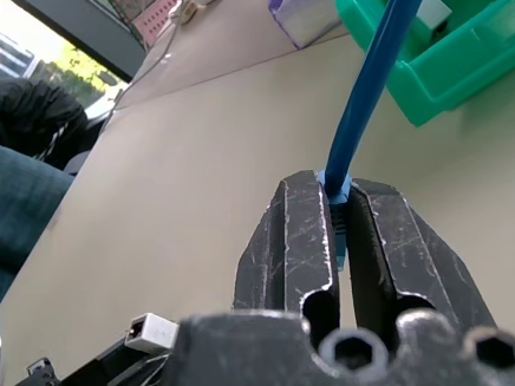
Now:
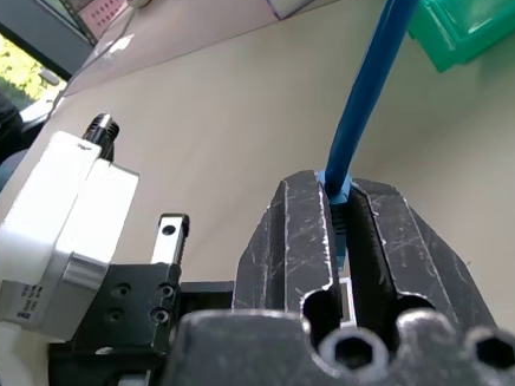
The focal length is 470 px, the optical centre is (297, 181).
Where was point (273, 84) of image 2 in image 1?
[286, 118]
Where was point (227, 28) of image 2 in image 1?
[254, 53]
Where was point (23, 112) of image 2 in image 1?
[88, 109]
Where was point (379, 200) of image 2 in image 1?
on the gripper
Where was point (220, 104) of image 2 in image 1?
[242, 132]
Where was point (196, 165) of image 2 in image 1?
[218, 192]
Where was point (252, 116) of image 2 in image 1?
[266, 149]
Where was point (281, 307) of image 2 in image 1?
on the gripper
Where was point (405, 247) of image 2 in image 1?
on the gripper
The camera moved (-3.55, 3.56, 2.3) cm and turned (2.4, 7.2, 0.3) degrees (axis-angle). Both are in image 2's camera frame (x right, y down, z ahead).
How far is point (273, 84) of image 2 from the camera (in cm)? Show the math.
In image 1: (286, 118)
Lens distortion: small
Without the rotation = (286, 118) rotated by (-2.4, -7.2, -0.3) degrees = (226, 138)
Disparity in y = 138 − 84 = 54 px
Pixels from centre = 138 − 181 = -43 px
Depth = (focal length × move down − pixels from centre × move ahead) ÷ disparity = (470 × 3.56 − (-43) × 2.3) ÷ 54 = (1673.2 − (-98.9)) ÷ 54 = 1772.1 ÷ 54 = 32.8 cm
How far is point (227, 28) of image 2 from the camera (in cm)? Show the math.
In image 1: (254, 53)
Lens distortion: small
Without the rotation = (254, 53) rotated by (-2.4, -7.2, -0.3) degrees = (194, 72)
Disparity in y = 72 − 28 = 44 px
Pixels from centre = 72 − 181 = -109 px
Depth = (focal length × move down − pixels from centre × move ahead) ÷ disparity = (470 × 3.56 − (-109) × 2.3) ÷ 44 = (1673.2 − (-250.7)) ÷ 44 = 1923.9 ÷ 44 = 43.7 cm
